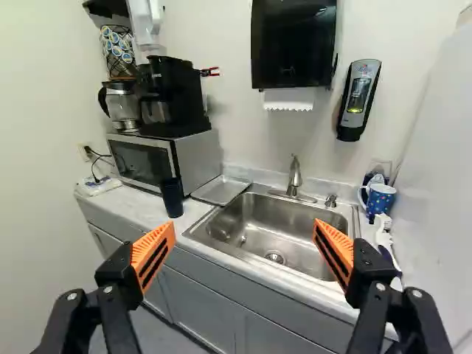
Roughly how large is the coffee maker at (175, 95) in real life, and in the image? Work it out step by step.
Physical size ≈ 29.9 cm
Opposite edges: (138, 97), (201, 95)
Size in pixels = √((201 - 138)² + (97 - 95)²) = 63 px
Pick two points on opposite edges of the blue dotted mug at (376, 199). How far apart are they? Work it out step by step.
Physical size ≈ 14.1 cm
Opposite edges: (372, 216), (381, 183)
Size in pixels = √((381 - 372)² + (216 - 183)²) = 34 px
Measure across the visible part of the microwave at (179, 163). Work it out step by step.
Physical size ≈ 61.4 cm
Opposite edges: (115, 166), (221, 162)
Size in pixels = √((221 - 115)² + (166 - 162)²) = 106 px
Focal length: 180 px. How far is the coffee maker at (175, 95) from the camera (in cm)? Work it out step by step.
Depth = focal length × physical size / size in pixels = 180 × 29.9 / 63 = 85.4 cm
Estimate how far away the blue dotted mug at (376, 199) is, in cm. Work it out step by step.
Depth = focal length × physical size / size in pixels = 180 × 14.1 / 34 = 74.6 cm
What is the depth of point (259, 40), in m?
0.634
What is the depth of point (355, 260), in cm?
11.8
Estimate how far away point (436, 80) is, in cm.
54.1
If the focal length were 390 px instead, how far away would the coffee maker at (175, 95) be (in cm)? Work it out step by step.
Depth = focal length × physical size / size in pixels = 390 × 29.9 / 63 = 185.1 cm
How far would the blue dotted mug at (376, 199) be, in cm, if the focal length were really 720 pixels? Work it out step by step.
Depth = focal length × physical size / size in pixels = 720 × 14.1 / 34 = 298.6 cm
